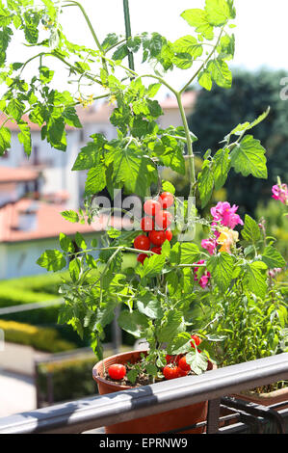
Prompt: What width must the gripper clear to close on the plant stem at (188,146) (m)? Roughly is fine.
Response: 0.01m, roughly.

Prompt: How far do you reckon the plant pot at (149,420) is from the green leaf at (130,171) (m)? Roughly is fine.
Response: Looks like 0.50m.

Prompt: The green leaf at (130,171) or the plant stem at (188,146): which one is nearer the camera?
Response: The green leaf, it seems.

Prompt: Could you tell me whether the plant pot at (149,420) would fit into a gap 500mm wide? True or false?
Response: True

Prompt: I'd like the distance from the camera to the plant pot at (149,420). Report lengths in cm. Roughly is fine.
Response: Its depth is about 178cm.

